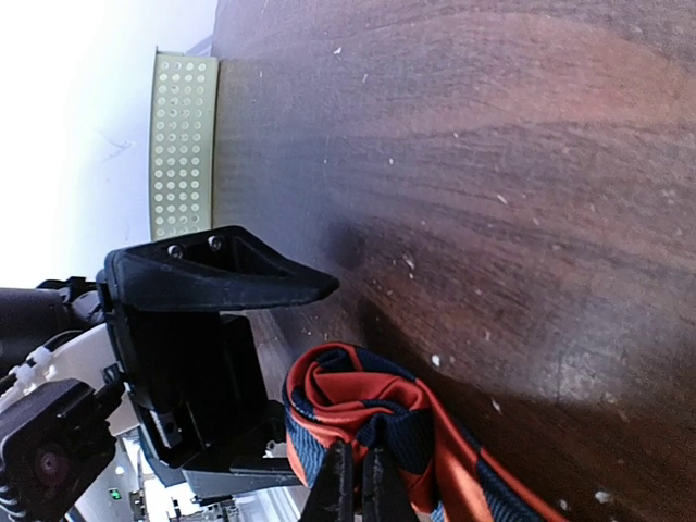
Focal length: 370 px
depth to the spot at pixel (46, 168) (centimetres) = 47.6
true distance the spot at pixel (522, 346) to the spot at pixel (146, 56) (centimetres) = 68.2
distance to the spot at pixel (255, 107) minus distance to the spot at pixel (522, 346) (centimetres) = 17.4
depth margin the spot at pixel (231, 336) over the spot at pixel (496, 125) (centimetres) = 9.7
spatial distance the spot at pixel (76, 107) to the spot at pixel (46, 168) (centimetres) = 12.0
